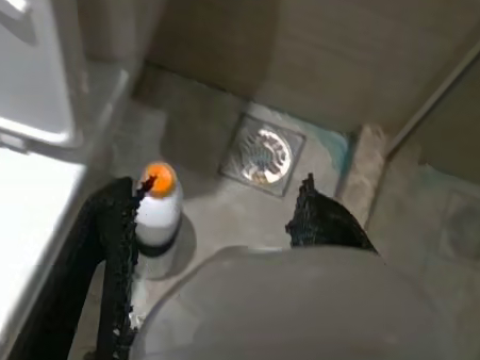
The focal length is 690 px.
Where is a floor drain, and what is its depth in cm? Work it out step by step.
Pixel: (264, 151)
Endpoints: (230, 143), (294, 166)
Apparent size = √((294 - 230)² + (166 - 143)²) = 68 px
True size ≈ 9.8 cm
Depth = focal length · true size / apparent size = 690 · 9.8 / 68 = 99.4 cm
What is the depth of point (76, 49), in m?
0.423
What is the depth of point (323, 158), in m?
0.996
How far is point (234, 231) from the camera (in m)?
0.963
